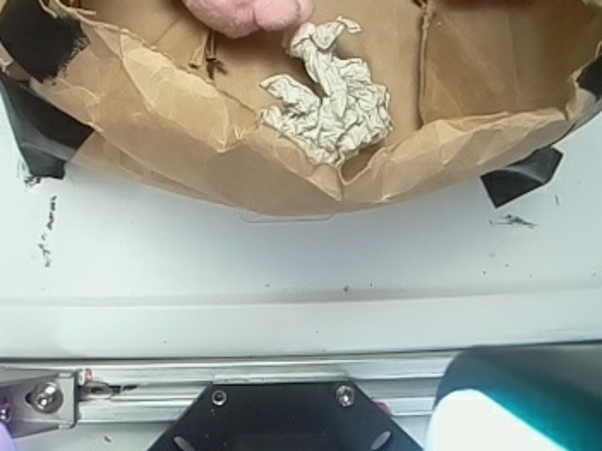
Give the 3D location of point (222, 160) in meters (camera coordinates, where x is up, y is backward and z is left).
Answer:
(0.019, -0.168, 0.023)

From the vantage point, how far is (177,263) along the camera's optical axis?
27.6 cm

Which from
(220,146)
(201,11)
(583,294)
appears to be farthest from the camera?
(583,294)

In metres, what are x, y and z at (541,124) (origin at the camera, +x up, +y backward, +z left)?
(0.029, -0.174, -0.070)

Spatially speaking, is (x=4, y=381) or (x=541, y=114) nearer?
(x=541, y=114)

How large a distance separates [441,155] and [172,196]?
15.0 centimetres

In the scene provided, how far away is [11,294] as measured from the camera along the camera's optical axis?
26.4 centimetres

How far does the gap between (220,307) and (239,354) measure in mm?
25

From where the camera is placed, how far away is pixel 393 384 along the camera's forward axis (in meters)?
0.29

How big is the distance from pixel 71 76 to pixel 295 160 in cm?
7.7

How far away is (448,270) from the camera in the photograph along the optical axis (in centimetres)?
29.4

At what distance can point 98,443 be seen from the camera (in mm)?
292

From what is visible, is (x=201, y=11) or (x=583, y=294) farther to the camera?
(x=583, y=294)

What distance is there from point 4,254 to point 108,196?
2.39 inches

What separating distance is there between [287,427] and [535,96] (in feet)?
0.65

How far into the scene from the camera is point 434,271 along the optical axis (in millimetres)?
293

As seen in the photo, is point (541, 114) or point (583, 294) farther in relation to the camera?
point (583, 294)

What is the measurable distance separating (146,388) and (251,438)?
57mm

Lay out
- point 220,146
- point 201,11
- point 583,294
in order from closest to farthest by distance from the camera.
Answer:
point 220,146
point 201,11
point 583,294

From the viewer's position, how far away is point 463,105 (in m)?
0.28

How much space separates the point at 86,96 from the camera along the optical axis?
0.17 m

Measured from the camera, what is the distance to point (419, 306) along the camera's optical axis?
291 millimetres

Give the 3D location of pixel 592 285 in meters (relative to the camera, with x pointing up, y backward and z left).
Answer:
(-0.030, -0.303, -0.146)
